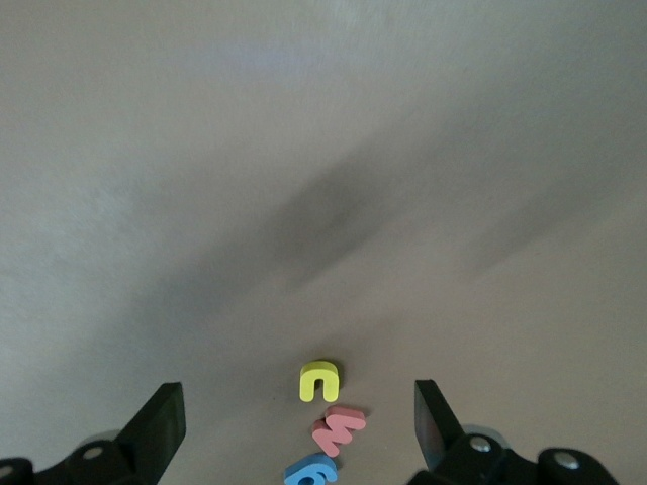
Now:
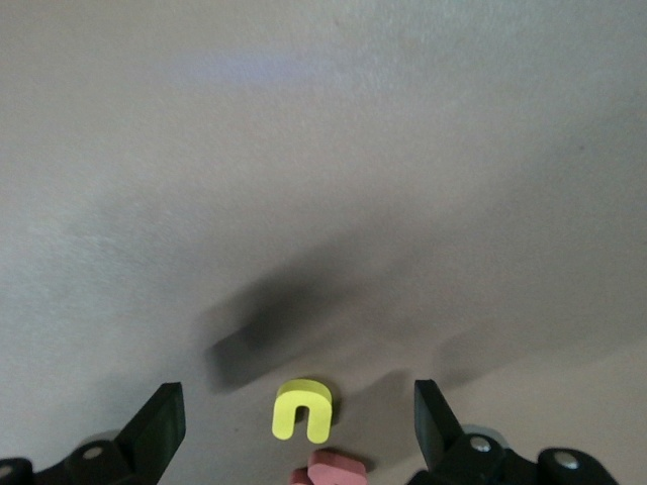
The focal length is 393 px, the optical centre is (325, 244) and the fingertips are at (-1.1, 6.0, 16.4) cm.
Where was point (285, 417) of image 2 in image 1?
[308, 387]
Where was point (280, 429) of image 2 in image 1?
[305, 395]
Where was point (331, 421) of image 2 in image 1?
[339, 387]
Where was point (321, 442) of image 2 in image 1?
[333, 400]
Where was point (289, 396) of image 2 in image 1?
[309, 373]
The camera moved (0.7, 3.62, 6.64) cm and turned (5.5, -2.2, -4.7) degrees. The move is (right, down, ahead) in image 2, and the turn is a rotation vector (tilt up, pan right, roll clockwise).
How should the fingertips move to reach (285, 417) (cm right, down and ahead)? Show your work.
In image 1: (308, 387)
Lens distortion: small
Corrected for the turn = (308, 387) rotated by (-5.5, 2.2, 4.7) degrees = (309, 430)
Disparity in x = 309 - 285 = 24 px
Pixels from centre = 309 - 325 = -16 px
Depth = (focal length * move right - pixels from centre * move ahead) / disparity = (393 * 0.7 - (-16) * 6.64) / 24 = (275.1 - (-106.24)) / 24 = 381.34 / 24 = 15.9 cm
Right of the camera = (x - centre x) * depth / focal length = (285 - 325) * 15.9 / 393 = -1.6 cm
Down from the camera = (y - centre y) * depth / focal length = (417 - 244) * 15.9 / 393 = 7.0 cm
Offset = (right, down, depth) - fingertips = (-1.6, 7.0, 15.9) - (-1.1, 6.0, 16.4) = (-0.5, 1.0, -0.5) cm
If I closed now, would that point be between the fingertips? maybe
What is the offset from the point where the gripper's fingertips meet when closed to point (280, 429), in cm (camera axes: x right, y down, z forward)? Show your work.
In image 1: (305, 395)
Lens distortion: small
Corrected for the turn = (305, 395) rotated by (-5.5, 2.2, 4.7) degrees = (305, 438)
Disparity in x = 305 - 280 = 25 px
Pixels from centre = 305 - 325 = -20 px
Depth = (focal length * move right - pixels from centre * move ahead) / disparity = (393 * 0.7 - (-20) * 6.64) / 25 = (275.1 - (-132.8)) / 25 = 407.9 / 25 = 16.3 cm
Right of the camera = (x - centre x) * depth / focal length = (280 - 325) * 16.3 / 393 = -1.9 cm
Down from the camera = (y - centre y) * depth / focal length = (429 - 244) * 16.3 / 393 = 7.7 cm
Offset = (right, down, depth) - fingertips = (-1.9, 7.7, 16.3) - (-1.1, 6.0, 16.4) = (-0.8, 1.7, -0.1) cm
If I closed now, would that point be between the fingertips? maybe
